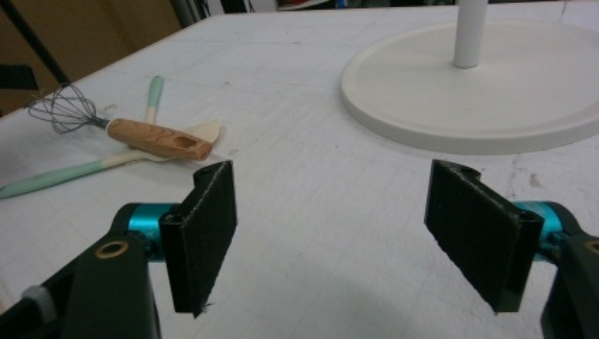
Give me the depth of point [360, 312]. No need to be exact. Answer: roughly 13 cm
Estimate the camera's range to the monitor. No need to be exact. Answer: no monitor in view
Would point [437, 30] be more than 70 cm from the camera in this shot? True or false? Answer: false
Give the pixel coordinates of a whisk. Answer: [151, 139]
